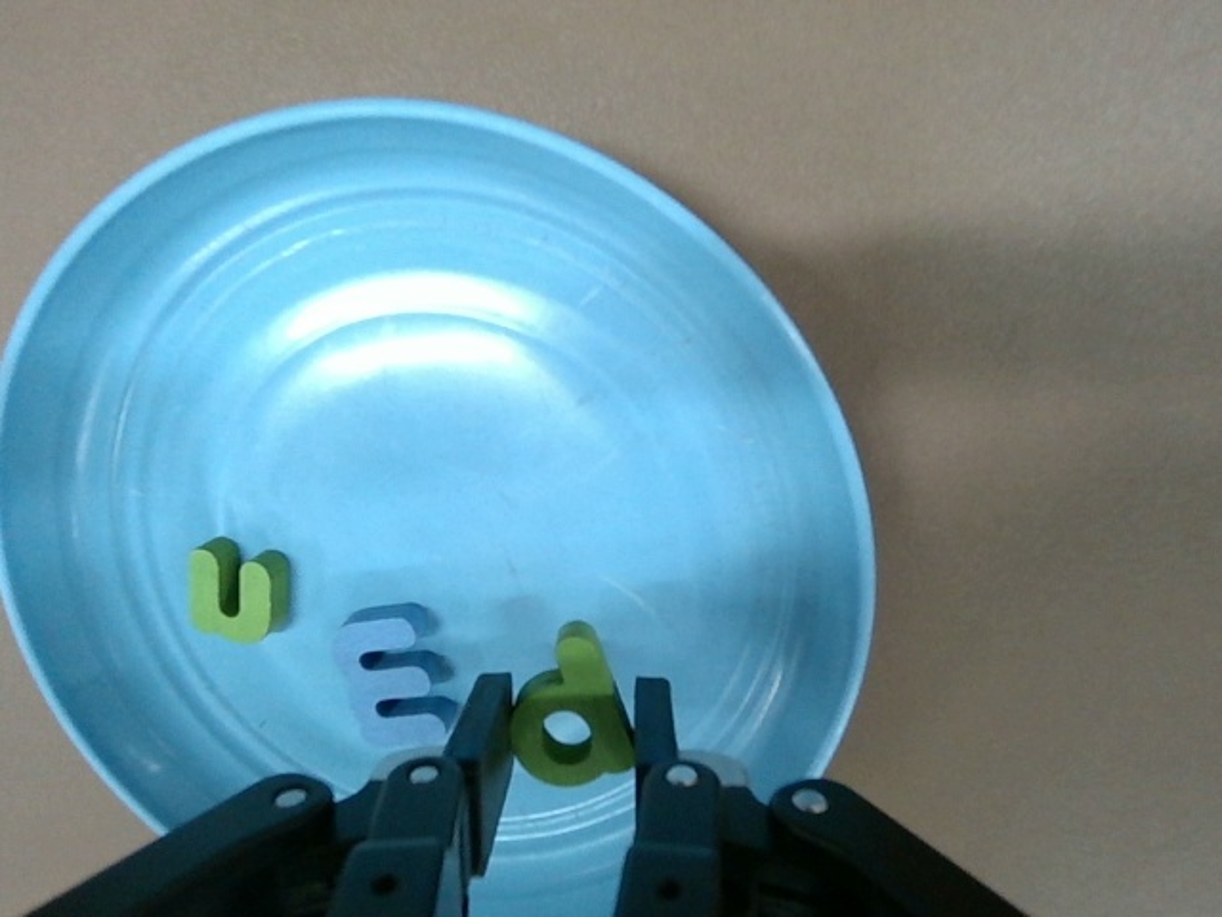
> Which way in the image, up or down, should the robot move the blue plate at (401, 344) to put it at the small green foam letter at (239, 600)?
Down
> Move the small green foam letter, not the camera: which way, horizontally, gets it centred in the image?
Right
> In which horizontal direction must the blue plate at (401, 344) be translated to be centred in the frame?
Right
